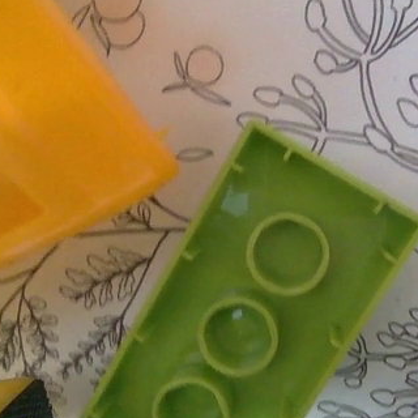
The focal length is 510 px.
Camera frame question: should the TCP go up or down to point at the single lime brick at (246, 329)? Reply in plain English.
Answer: Head up to aim at the single lime brick at (246, 329).
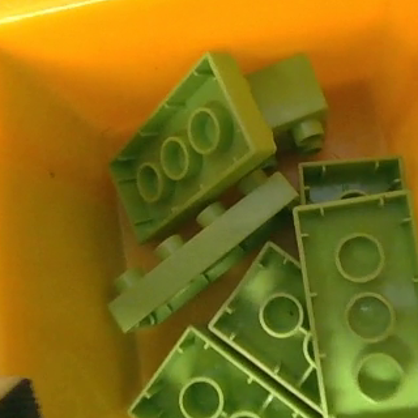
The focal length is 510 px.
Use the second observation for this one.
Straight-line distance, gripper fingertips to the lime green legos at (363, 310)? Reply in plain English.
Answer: That's about 0.051 m.
